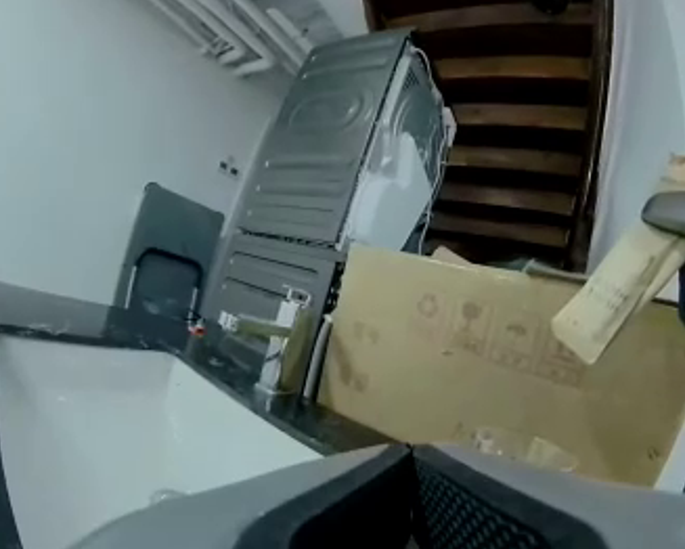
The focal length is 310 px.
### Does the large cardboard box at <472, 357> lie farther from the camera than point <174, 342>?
No

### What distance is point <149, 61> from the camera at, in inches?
Approximately 75.5 in

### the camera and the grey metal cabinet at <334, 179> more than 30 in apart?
Yes

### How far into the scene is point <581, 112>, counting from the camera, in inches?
Approximately 51.7 in

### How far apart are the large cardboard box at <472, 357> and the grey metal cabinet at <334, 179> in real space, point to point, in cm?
Approximately 73.6 cm

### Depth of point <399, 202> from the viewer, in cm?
Approximately 101.8 cm

